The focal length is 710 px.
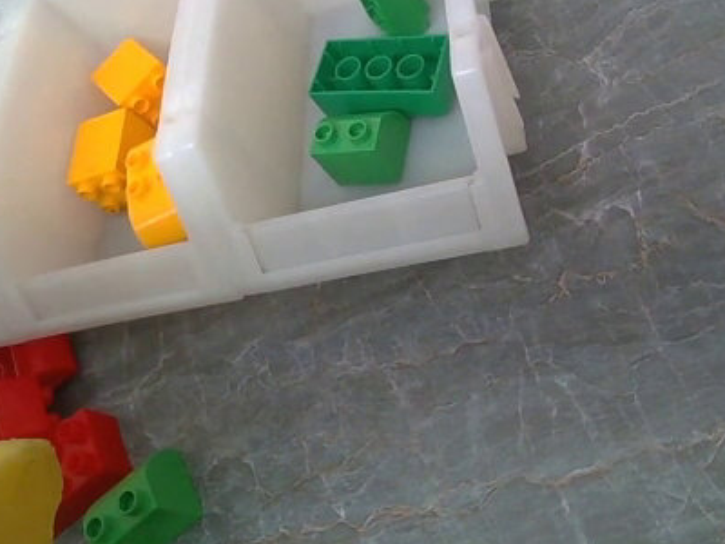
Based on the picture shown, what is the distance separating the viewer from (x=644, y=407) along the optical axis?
23.7 cm

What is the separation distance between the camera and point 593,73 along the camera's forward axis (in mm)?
293

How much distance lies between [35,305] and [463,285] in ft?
0.64

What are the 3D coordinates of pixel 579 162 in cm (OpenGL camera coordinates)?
(8.8, 4.5, -28.1)

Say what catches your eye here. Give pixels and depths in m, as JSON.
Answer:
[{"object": "containers", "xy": [220, 262], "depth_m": 0.290}]

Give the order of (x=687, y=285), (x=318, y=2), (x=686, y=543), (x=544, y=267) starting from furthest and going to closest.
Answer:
(x=318, y=2), (x=544, y=267), (x=687, y=285), (x=686, y=543)

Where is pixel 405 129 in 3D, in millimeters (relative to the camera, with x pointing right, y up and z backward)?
(19, 64, -314)

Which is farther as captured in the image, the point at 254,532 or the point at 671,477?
the point at 254,532

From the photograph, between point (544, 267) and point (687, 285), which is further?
point (544, 267)

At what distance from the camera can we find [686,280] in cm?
24.5

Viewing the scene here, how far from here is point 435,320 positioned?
0.933 feet

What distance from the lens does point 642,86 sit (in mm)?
281

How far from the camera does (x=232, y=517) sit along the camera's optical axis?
29.2cm

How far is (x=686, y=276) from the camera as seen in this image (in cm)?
24.6

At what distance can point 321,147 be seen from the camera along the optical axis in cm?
30.1

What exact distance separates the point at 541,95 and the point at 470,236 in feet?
0.29

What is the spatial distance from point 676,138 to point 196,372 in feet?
0.75

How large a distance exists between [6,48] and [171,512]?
0.788 ft
